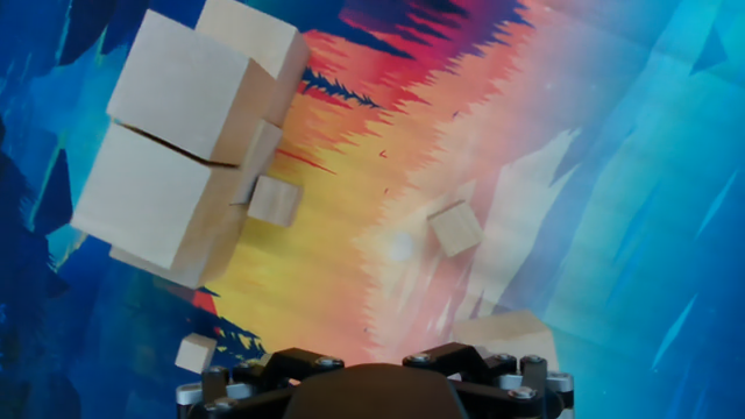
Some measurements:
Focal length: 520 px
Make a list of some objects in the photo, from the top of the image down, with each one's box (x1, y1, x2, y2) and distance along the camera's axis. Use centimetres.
1. large wooden block: [197, 0, 311, 127], 33.2 cm
2. large wooden block: [107, 10, 275, 165], 27.5 cm
3. large wooden block: [233, 121, 283, 204], 35.9 cm
4. large wooden block: [71, 125, 241, 269], 27.8 cm
5. small wooden cube: [248, 176, 303, 227], 36.9 cm
6. small wooden cube: [428, 201, 484, 257], 36.7 cm
7. large wooden block: [109, 206, 247, 290], 34.8 cm
8. large wooden block: [453, 311, 560, 370], 34.6 cm
9. small wooden cube: [176, 333, 217, 374], 38.7 cm

